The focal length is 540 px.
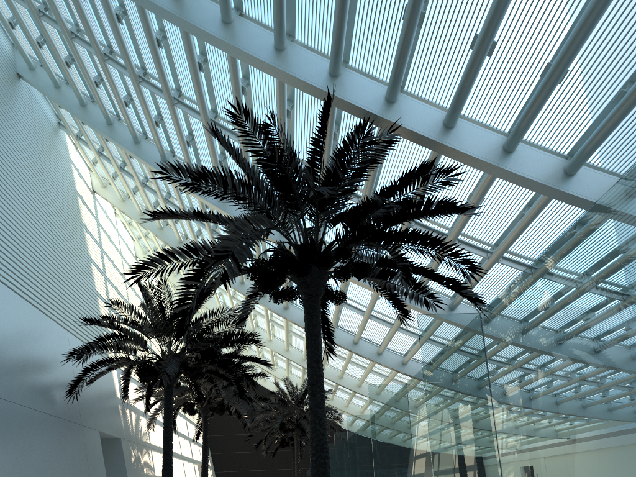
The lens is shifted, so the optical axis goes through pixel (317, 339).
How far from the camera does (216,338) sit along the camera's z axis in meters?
13.8

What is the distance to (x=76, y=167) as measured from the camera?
63.4ft

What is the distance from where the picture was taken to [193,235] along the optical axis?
61.6ft

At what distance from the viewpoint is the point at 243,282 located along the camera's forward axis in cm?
2018

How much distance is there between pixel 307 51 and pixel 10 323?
766 cm

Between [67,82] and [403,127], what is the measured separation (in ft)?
38.5

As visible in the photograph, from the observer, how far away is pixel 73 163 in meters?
19.0

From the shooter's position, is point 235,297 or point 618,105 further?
point 235,297

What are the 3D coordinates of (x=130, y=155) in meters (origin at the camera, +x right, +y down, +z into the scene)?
(-5.14, -5.05, 14.88)

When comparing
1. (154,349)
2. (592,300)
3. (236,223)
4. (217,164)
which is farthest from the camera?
(154,349)

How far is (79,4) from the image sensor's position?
1057 centimetres

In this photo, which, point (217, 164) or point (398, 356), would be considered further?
point (398, 356)

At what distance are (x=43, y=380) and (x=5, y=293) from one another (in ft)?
6.67

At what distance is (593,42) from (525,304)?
3457cm

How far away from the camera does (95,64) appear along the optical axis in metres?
13.2

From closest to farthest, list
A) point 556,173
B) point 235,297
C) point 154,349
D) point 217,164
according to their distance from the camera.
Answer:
point 556,173 → point 217,164 → point 235,297 → point 154,349

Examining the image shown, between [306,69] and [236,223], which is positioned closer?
[236,223]

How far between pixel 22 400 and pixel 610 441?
1064 centimetres

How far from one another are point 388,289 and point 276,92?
3901mm

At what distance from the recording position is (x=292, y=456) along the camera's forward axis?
33.8m

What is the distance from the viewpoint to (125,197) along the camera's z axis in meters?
21.0

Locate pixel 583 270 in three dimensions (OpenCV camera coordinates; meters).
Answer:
(1.37, -0.36, 2.79)

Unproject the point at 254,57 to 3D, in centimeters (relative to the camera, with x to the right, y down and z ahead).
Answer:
(-98, -434, 834)
